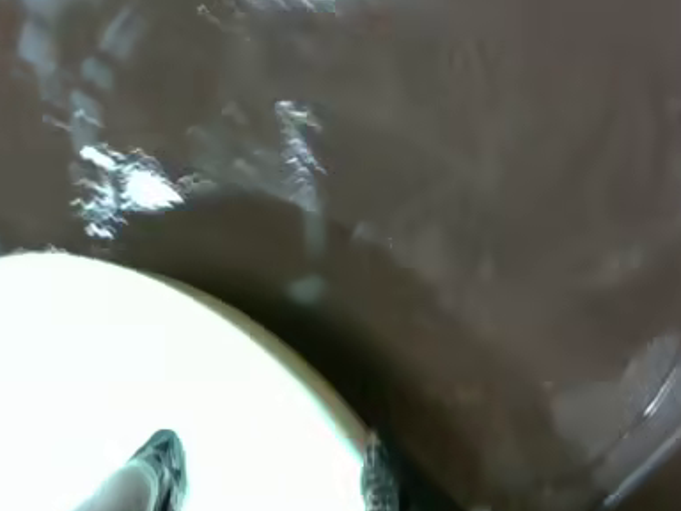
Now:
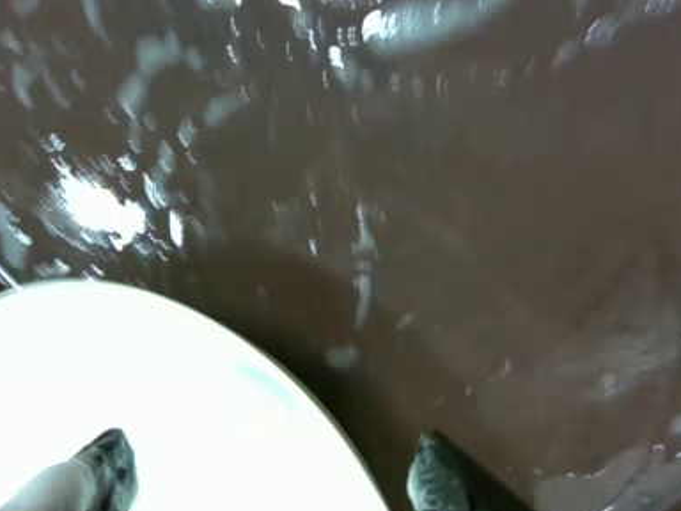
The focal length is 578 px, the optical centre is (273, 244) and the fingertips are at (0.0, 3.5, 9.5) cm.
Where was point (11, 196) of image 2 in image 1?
out of view
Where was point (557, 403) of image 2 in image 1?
[561, 296]
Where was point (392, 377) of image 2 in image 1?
[363, 302]
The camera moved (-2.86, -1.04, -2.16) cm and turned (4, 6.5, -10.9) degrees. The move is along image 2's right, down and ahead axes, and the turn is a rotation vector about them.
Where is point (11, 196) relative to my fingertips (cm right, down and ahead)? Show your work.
In image 1: out of view, so can't triangulate
Depth by eye ≈ 20.6 cm
Right of the camera = (x − centre x) × depth / focal length = (11 − 273) × 20.6 / 578 = -9.3 cm
Down from the camera = (y − centre y) × depth / focal length = (196 − 244) × 20.6 / 578 = -1.7 cm
From the fingertips = (right, down, depth) − fingertips = (-9.3, -1.7, 20.6) − (0.0, 3.5, 9.5) = (-9.3, -5.2, 11.1) cm
Between the fingers? no
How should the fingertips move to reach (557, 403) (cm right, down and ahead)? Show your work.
In image 1: (561, 296)
Lens distortion: small
Corrected for the turn = (561, 296) rotated by (-4, -6.5, 10.9) degrees = (468, 379)
Disparity in x = 468 − 557 = -89 px
Pixels from centre = 468 − 273 = 195 px
Depth = (focal length × move right − pixels from centre × move ahead) / disparity = (578 × (-2.86) − 195 × (-2.16)) / (-89) = (-1653.08 − (-421.2)) / (-89) = -1231.88 / (-89) = 13.8 cm
Right of the camera = (x − centre x) × depth / focal length = (557 − 273) × 13.8 / 578 = 6.8 cm
Down from the camera = (y − centre y) × depth / focal length = (403 − 244) × 13.8 / 578 = 3.8 cm
From the fingertips = (right, down, depth) − fingertips = (6.8, 3.8, 13.8) − (0.0, 3.5, 9.5) = (6.8, 0.3, 4.3) cm
Between the fingers? no
